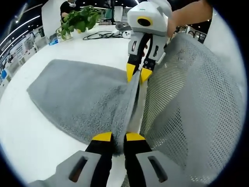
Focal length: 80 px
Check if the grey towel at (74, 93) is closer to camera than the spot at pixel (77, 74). Yes.
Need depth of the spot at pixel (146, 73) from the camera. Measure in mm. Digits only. 147
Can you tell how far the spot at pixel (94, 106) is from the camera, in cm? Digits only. 14.5
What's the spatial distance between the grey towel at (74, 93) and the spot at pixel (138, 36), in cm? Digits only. 18.7
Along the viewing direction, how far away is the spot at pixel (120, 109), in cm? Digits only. 13.5
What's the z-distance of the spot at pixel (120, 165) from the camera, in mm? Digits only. 95
